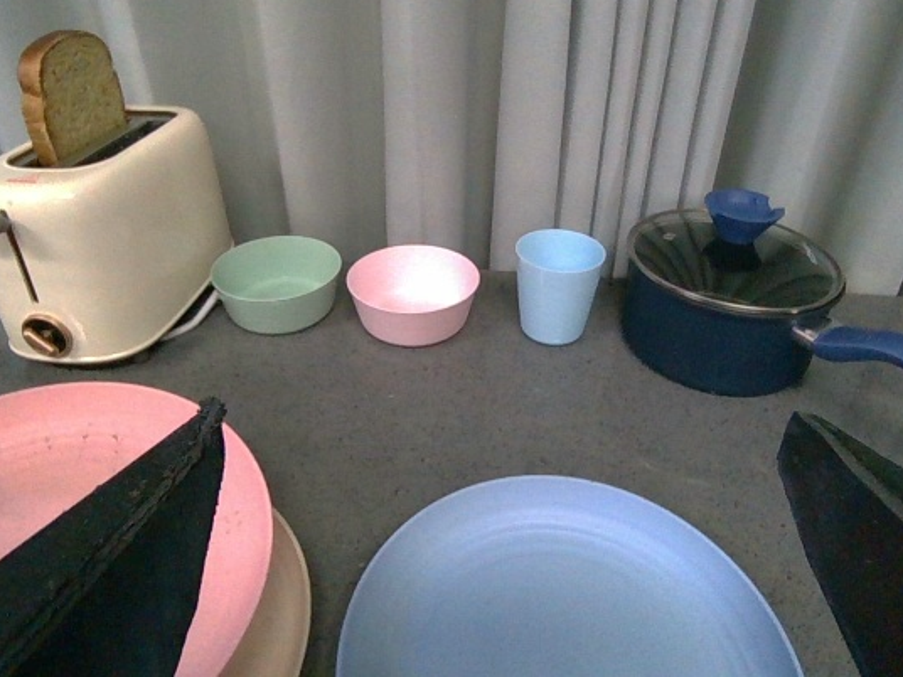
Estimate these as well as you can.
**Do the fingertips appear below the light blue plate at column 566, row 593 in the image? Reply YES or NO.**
NO

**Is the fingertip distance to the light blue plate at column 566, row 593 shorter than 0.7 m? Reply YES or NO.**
YES

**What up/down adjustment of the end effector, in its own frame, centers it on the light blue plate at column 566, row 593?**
down 0.272 m

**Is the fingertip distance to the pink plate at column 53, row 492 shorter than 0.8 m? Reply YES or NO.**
YES

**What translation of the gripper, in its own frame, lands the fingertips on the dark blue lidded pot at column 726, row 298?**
right 0.201 m, then down 0.189 m, then forward 0.346 m

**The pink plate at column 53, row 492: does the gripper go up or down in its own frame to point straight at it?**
down

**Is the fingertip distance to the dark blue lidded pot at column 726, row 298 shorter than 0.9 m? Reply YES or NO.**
YES

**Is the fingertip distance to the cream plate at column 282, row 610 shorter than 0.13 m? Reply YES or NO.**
NO

